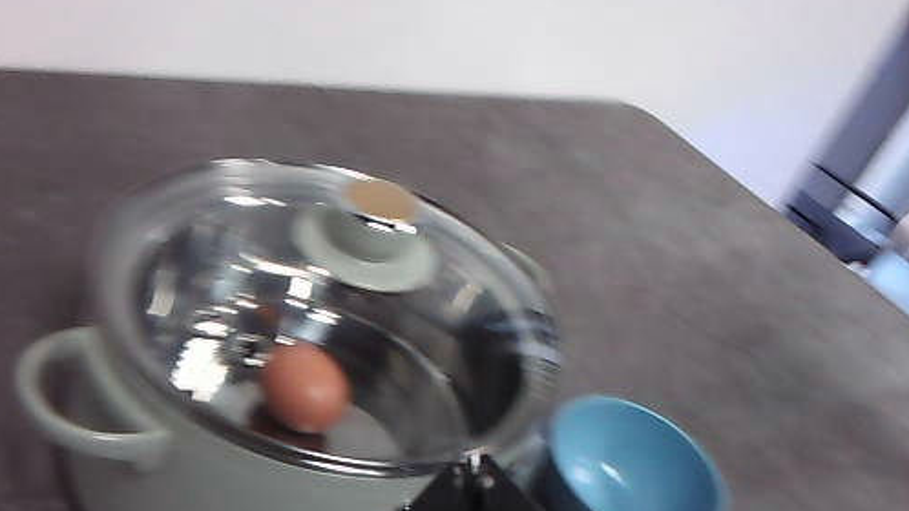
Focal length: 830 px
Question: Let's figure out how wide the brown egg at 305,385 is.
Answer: ~5 centimetres

